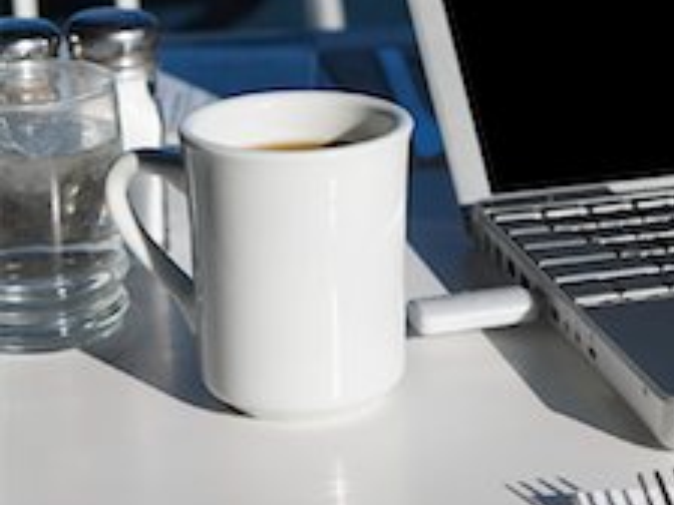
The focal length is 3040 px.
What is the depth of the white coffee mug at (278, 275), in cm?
115.5
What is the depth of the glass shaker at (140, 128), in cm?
136.9
